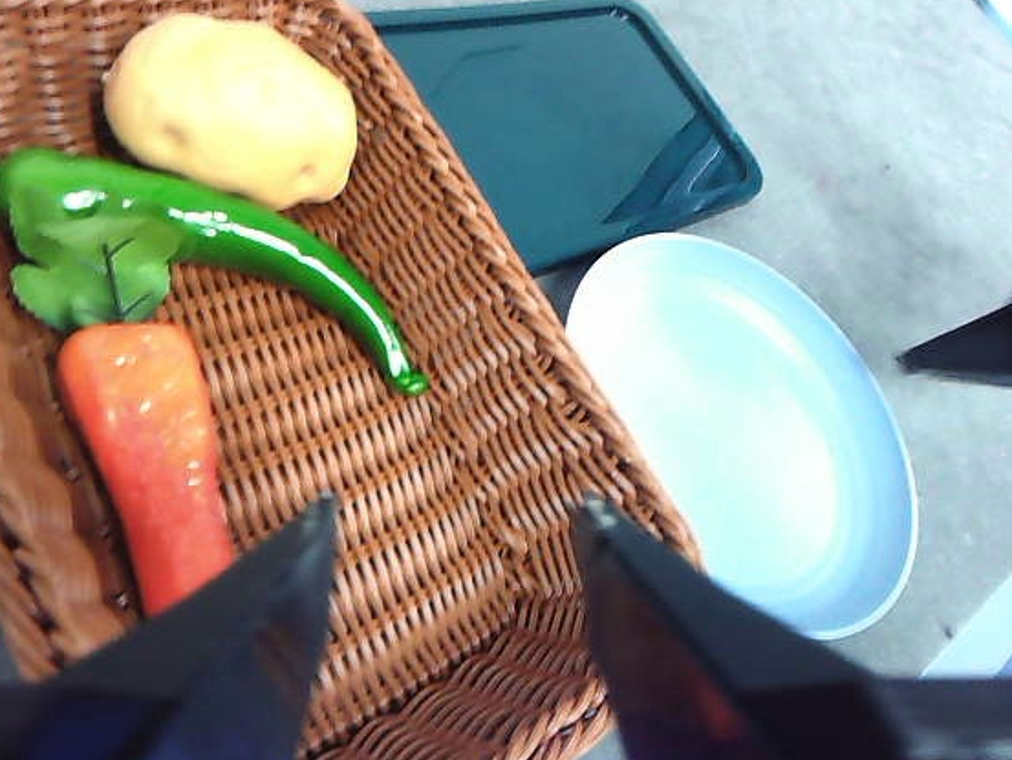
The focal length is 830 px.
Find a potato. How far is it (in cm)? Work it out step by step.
Location: (229, 108)
Edge pixels: (114, 61), (355, 146)
Apparent span = sqrt((355 - 114)**2 + (146 - 61)**2) = 256 px
Real span ~ 8.9 cm
Depth = focal length * real span / apparent span = 830 * 8.9 / 256 = 28.9 cm
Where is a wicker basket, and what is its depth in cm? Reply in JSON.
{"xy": [482, 466], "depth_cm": 32.1}
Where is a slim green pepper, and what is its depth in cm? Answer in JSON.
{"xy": [227, 242], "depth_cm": 29.7}
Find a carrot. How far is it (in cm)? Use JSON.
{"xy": [149, 456], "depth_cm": 24.3}
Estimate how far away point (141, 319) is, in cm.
28.1
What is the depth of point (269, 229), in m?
0.302
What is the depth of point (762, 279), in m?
0.451
